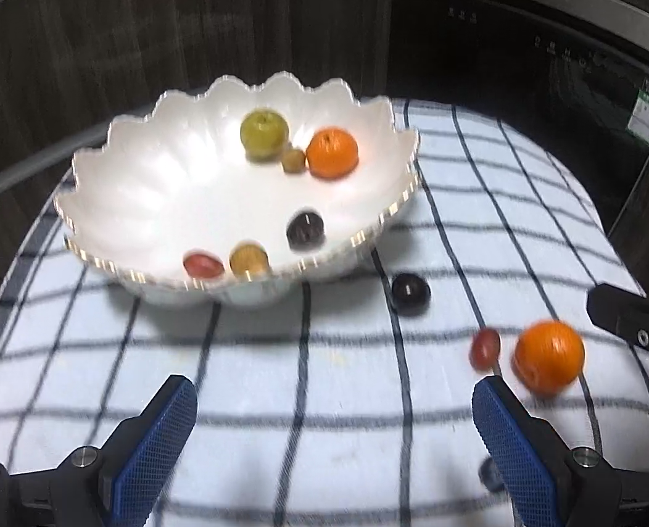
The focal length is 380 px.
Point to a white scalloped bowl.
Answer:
[142, 202]

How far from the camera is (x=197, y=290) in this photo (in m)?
0.19

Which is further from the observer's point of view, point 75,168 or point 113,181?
point 113,181

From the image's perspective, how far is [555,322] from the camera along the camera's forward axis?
18.9 centimetres

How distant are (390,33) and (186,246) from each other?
0.71 m

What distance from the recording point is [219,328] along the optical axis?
239 mm

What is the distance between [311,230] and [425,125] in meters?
0.25

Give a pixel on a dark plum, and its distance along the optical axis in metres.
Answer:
[306,230], 0.262 metres

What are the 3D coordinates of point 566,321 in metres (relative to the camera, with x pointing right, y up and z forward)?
(0.173, -0.040, 0.229)

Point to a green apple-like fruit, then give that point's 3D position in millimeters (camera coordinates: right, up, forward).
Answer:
[263, 134], at (-56, 119, 332)

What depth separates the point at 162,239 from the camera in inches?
11.36

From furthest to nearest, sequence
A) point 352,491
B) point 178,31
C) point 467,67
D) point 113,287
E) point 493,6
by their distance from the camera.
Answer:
point 467,67
point 178,31
point 493,6
point 113,287
point 352,491

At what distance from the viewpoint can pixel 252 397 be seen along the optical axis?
20.5 centimetres

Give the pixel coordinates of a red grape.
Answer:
[203,264]

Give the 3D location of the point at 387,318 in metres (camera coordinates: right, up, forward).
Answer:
(0.041, -0.036, 0.243)

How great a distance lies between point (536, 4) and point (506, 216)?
39.9 centimetres

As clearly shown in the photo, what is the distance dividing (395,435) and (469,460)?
4.3cm

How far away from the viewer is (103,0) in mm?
436

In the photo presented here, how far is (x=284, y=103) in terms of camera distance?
369mm

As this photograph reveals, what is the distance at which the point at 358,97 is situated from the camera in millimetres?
858

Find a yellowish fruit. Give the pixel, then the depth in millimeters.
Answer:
[250,259], 239 millimeters

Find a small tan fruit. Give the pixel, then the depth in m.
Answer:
[294, 160], 0.332 m

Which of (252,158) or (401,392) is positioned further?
(252,158)
